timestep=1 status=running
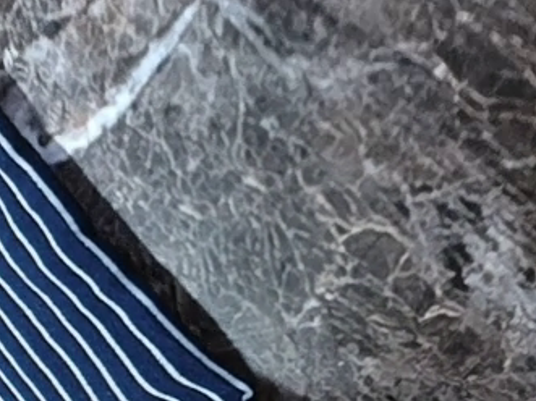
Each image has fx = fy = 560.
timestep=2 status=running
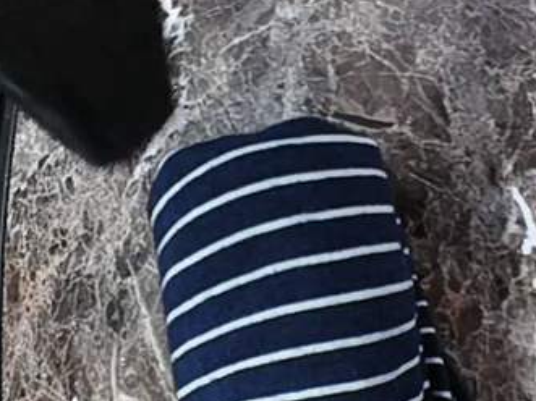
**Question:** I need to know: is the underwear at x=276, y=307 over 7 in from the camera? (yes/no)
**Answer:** No

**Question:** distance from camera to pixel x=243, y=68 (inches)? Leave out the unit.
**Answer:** 6.4

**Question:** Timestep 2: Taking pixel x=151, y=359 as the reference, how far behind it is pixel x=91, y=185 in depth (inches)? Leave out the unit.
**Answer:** 1.3

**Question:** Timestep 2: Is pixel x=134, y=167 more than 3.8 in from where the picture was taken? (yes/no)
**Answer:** Yes

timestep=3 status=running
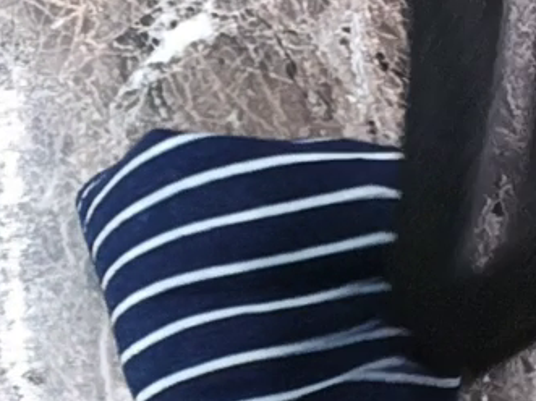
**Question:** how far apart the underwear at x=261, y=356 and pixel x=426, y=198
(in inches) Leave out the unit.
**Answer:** 1.1

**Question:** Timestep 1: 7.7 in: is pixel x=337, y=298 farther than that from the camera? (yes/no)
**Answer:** No

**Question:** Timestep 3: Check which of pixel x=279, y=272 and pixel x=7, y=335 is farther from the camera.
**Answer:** pixel x=7, y=335

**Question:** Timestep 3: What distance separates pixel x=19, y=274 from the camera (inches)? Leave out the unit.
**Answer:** 4.3

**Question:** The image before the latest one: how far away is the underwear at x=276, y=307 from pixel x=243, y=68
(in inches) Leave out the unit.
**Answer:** 3.9

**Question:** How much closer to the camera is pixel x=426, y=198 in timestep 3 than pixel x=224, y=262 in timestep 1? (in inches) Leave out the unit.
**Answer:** 1.6

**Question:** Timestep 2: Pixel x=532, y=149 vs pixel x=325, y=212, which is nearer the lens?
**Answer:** pixel x=325, y=212

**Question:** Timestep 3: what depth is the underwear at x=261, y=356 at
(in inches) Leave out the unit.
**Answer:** 2.7

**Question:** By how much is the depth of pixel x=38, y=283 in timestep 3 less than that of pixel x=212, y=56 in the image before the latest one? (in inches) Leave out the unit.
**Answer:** 2.4

